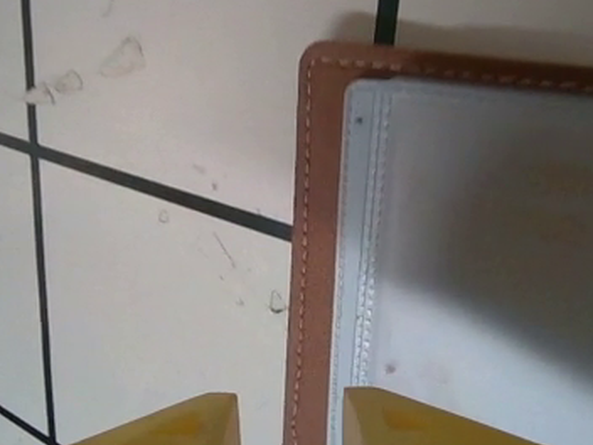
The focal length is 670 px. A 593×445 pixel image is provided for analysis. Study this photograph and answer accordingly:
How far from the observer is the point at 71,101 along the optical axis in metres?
0.17

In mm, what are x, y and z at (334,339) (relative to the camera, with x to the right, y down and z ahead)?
(7, 22, 130)

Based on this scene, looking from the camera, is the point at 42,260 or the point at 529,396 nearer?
the point at 529,396

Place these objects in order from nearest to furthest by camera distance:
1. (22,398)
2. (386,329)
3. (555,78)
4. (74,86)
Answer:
(555,78) < (386,329) < (74,86) < (22,398)

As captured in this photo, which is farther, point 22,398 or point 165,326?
point 22,398

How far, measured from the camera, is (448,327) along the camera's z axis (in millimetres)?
115

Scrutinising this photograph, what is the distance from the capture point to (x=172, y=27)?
0.463 feet

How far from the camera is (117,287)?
17.7 centimetres

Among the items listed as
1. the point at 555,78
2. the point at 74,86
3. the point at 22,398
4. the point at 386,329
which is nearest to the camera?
the point at 555,78

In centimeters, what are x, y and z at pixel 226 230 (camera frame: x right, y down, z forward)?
(-1.6, 0.2, 15.0)

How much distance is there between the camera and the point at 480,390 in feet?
0.38

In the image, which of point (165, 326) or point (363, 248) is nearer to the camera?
point (363, 248)

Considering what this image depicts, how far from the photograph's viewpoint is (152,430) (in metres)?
0.08

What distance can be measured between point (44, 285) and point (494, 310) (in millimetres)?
137

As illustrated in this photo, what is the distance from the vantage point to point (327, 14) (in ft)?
0.40

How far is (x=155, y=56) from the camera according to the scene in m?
0.15

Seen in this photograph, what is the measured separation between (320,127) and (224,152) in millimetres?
31

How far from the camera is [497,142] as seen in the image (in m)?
0.10

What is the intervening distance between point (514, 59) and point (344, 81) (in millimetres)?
28

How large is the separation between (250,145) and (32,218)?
0.08 meters

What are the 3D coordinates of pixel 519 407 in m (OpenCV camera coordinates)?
(0.037, 0.030, 0.112)

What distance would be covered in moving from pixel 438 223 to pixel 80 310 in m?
0.12
